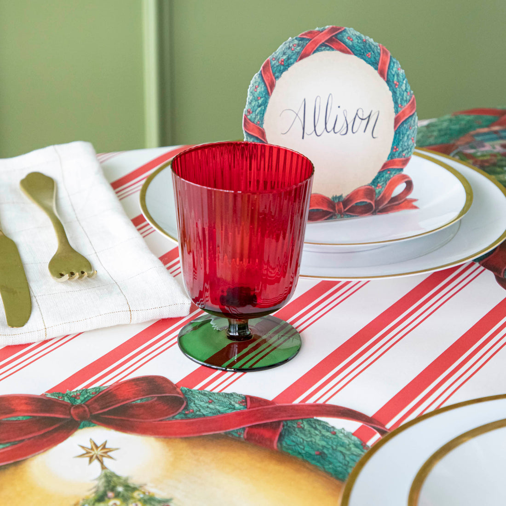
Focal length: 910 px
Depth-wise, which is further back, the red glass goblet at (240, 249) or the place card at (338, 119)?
place card

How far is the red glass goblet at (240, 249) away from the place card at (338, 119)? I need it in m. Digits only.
0.182

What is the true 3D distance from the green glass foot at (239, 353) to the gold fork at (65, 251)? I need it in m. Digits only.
0.152

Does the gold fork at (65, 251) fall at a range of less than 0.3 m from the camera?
no

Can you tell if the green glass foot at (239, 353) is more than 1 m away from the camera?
no

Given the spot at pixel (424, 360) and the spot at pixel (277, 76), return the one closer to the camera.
spot at pixel (424, 360)

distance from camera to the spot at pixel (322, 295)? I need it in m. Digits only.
0.588

